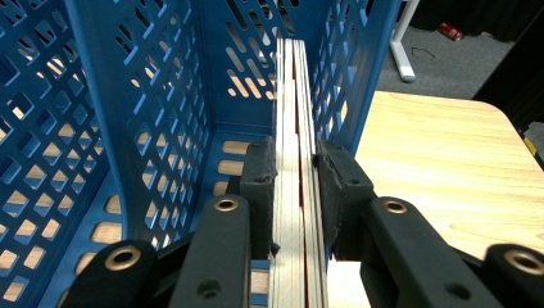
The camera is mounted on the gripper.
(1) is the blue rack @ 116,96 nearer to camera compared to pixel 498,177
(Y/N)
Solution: Y
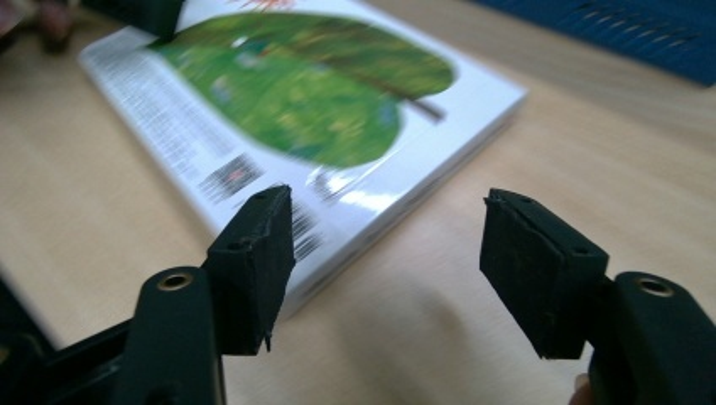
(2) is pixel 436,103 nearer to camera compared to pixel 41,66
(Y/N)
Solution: Y
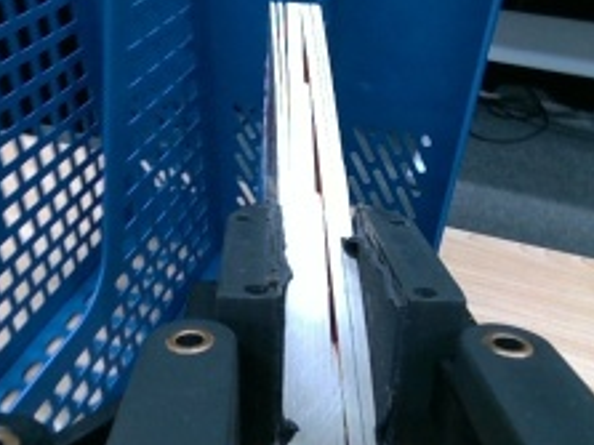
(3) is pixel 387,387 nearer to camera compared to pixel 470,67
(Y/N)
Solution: Y
